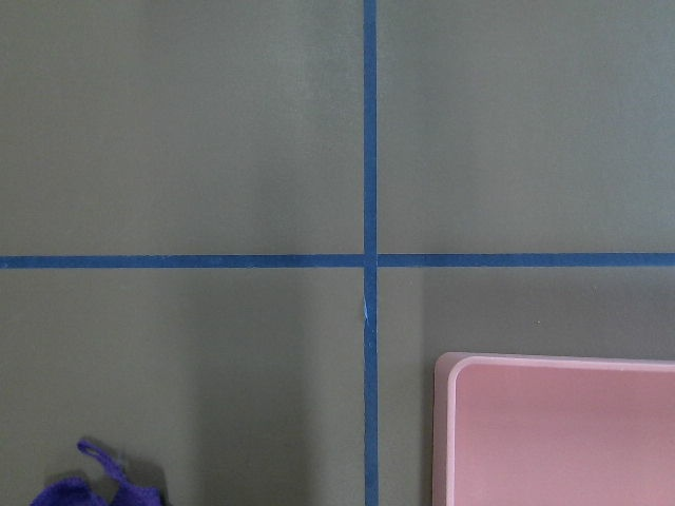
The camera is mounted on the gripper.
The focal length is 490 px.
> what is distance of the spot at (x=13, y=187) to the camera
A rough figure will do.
The depth is 0.39 m.
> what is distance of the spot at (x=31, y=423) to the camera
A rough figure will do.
The depth is 0.38 m.
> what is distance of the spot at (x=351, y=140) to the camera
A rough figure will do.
The depth is 0.39 m.
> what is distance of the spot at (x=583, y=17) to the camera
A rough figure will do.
The depth is 0.39 m.
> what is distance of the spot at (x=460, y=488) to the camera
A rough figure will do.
The depth is 0.36 m.
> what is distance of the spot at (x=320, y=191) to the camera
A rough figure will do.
The depth is 0.38 m.
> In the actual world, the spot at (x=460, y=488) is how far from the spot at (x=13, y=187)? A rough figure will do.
0.42 m or so.
